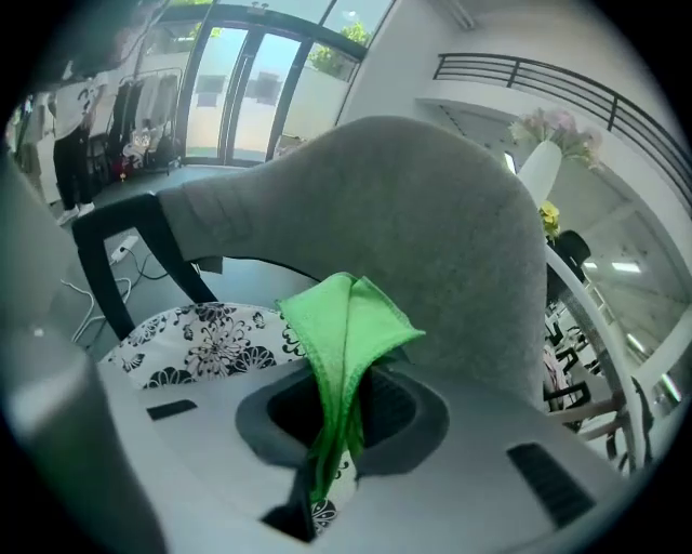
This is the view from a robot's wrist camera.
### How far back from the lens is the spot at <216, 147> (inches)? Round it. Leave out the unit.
66

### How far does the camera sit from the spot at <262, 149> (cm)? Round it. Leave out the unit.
200

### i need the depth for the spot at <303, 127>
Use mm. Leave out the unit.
2104

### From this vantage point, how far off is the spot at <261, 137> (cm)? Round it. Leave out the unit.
189

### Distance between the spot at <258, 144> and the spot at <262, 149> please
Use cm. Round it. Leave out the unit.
10

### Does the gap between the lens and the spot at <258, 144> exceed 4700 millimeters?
No

